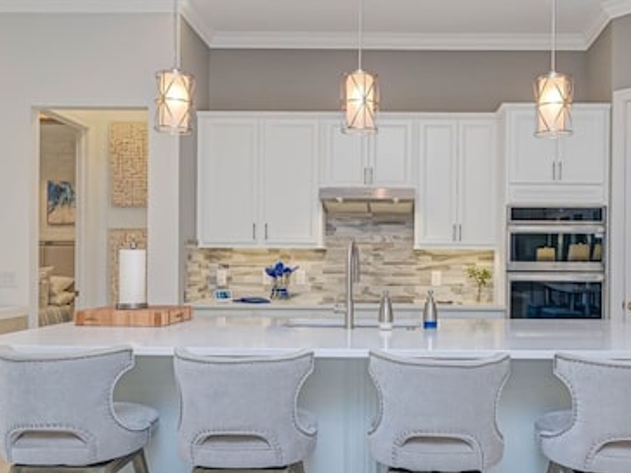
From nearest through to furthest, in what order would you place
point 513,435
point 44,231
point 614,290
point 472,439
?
point 472,439 < point 513,435 < point 614,290 < point 44,231

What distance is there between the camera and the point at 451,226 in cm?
512

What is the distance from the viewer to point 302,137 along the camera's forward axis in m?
5.21

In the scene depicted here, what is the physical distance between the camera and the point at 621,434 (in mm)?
2043

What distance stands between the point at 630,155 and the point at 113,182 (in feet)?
14.7

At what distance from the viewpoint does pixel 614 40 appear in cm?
468

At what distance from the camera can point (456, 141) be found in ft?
16.7

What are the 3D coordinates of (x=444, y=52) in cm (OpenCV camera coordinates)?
(108, -153, 553)

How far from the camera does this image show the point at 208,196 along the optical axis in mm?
5277

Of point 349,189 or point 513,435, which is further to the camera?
point 349,189

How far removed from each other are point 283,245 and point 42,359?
312 cm

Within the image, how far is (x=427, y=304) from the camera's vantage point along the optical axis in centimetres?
299

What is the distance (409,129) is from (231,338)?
9.90 feet

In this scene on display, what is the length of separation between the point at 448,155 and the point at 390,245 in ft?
2.93

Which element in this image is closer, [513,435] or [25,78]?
[513,435]

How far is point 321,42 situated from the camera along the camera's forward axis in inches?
219

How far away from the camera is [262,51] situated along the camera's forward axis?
5.66 metres

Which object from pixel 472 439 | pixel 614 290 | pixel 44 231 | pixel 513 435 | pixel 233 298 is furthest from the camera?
pixel 44 231

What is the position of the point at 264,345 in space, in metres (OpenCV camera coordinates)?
(-0.18, 0.39, 2.39)

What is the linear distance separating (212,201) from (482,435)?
3563 millimetres

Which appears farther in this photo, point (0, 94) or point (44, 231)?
point (44, 231)

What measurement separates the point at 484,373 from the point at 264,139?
11.5 feet

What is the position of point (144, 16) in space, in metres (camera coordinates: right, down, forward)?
(-1.21, -1.57, 4.91)
